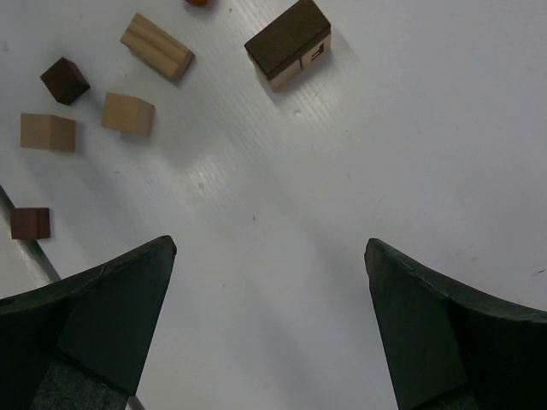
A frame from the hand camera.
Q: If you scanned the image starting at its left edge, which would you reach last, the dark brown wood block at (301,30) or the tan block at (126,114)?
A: the dark brown wood block
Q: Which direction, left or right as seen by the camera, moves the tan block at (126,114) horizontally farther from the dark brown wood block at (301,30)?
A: left
